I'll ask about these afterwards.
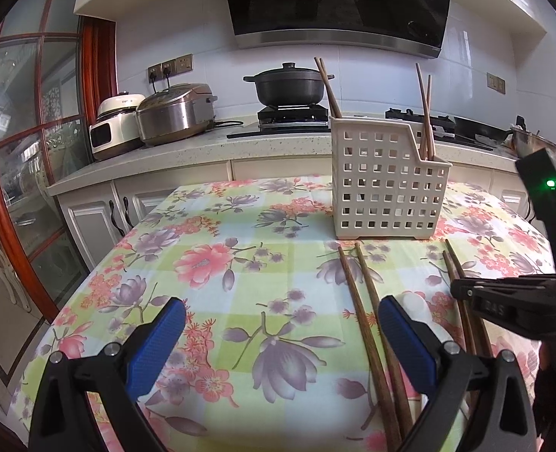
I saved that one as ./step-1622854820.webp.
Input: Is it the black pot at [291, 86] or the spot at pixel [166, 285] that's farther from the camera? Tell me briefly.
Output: The black pot at [291, 86], by depth.
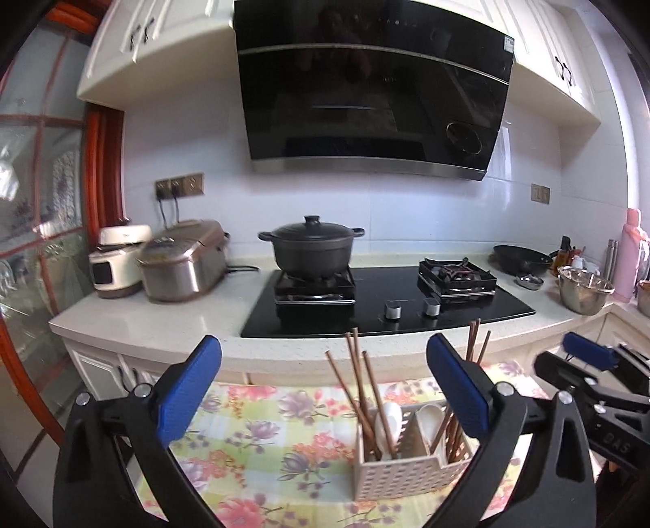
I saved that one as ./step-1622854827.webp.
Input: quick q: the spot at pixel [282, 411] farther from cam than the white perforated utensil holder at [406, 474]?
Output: Yes.
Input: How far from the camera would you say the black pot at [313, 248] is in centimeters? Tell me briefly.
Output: I'd estimate 62.0 cm.
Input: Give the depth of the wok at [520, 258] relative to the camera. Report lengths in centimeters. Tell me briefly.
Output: It's roughly 80.9 cm from the lens.
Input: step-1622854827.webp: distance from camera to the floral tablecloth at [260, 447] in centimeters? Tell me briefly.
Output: About 34.1 cm.
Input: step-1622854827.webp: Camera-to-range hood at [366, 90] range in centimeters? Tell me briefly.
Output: It's roughly 62.1 cm from the lens.
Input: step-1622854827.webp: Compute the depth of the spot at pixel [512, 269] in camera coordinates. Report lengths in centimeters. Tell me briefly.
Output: About 82.2 cm.
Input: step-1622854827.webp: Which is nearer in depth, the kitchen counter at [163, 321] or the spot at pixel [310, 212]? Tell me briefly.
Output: The nearer one is the kitchen counter at [163, 321].
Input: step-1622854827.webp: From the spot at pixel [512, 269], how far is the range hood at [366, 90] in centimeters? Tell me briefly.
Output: roughly 87.5 cm
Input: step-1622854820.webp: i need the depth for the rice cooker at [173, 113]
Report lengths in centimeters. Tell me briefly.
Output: Looks like 66.5 cm.
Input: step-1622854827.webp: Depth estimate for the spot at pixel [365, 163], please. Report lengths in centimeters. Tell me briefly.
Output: Depth: 81.9 cm.
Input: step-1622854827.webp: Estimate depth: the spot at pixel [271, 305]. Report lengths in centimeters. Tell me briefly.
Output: Roughly 65.8 cm from the viewpoint.
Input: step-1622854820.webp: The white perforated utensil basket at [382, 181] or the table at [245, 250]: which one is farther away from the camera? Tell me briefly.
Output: It would be the table.
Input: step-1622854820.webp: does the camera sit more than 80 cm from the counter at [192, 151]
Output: No.
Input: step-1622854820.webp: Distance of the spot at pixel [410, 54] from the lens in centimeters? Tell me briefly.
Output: About 75.4 cm from the camera.
